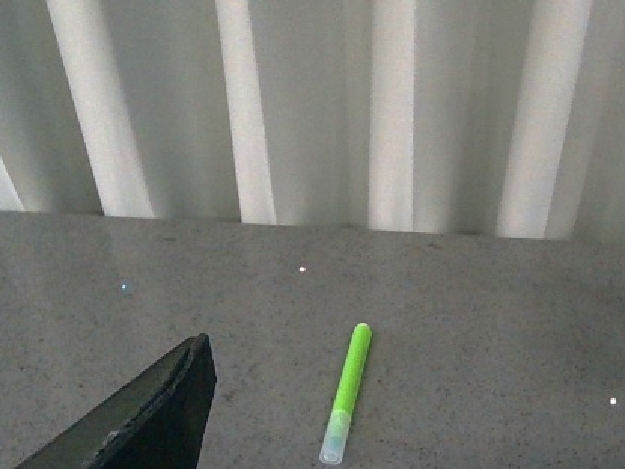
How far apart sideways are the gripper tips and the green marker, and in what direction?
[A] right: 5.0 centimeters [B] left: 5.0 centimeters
B

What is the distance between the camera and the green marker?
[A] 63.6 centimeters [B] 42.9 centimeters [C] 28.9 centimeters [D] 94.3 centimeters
B

